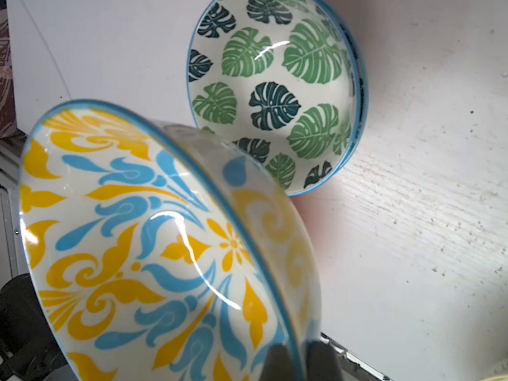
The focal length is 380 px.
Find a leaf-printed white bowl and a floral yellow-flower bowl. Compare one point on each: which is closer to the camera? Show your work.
Leaf-printed white bowl: at (277, 83), depth ≈ 24.6 cm
Floral yellow-flower bowl: at (169, 249), depth ≈ 15.2 cm
Depths: 15.2 < 24.6
Closer: floral yellow-flower bowl
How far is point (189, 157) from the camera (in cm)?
8.7
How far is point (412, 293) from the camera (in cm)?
28.4
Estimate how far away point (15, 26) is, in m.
0.456
